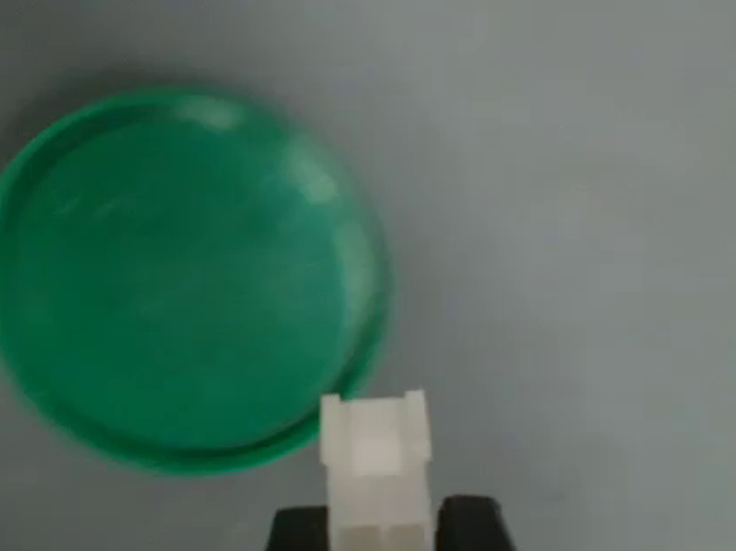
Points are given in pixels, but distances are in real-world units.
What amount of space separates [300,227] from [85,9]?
5.9 cm

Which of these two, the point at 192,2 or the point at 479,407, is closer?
the point at 192,2

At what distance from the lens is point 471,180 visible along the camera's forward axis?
211 mm

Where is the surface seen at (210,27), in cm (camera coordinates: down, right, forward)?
(-4.5, -2.9, 19.6)

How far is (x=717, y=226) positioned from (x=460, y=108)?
0.195 ft

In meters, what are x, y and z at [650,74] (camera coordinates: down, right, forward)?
(-0.038, 0.054, 0.209)

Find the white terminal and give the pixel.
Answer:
(377, 462)

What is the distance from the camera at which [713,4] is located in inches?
8.09

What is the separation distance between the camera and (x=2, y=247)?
0.701 ft

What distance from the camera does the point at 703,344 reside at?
22.9cm

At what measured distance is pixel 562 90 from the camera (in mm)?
208

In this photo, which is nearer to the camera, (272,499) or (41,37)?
(41,37)

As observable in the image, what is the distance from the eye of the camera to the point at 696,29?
8.15 inches

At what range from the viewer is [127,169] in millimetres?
211

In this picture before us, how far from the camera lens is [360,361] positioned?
22.6 cm

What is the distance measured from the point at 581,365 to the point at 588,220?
0.104 ft

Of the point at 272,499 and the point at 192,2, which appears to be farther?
the point at 272,499

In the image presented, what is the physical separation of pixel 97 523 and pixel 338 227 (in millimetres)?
82
